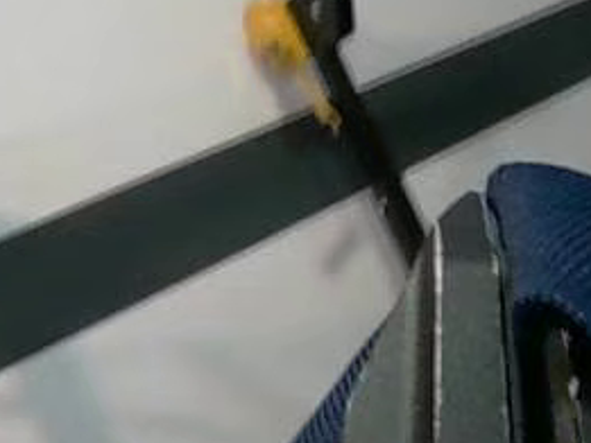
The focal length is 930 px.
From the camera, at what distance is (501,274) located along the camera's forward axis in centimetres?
7.7

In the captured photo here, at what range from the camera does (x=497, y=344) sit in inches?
2.80

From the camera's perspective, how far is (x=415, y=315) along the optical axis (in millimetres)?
76

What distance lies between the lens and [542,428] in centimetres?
6.6

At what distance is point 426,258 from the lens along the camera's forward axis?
81 millimetres

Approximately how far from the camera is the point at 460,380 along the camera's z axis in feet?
0.227

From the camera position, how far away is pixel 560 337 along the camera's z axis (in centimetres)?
7.1

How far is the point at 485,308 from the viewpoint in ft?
0.243
